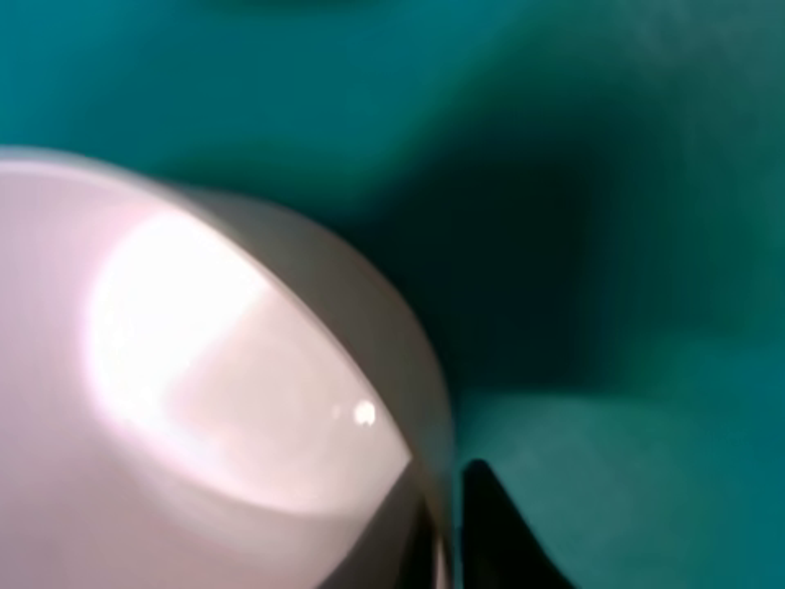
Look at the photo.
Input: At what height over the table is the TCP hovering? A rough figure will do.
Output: 1 inch
